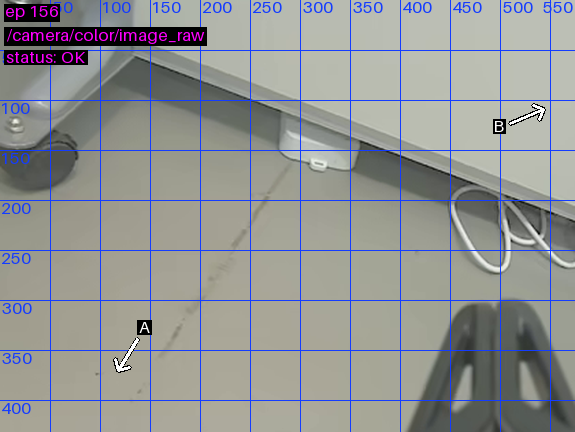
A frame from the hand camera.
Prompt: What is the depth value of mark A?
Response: 60.8 centimeters

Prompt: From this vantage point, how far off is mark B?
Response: 71.3 centimeters

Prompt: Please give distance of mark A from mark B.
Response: 49.2 centimeters

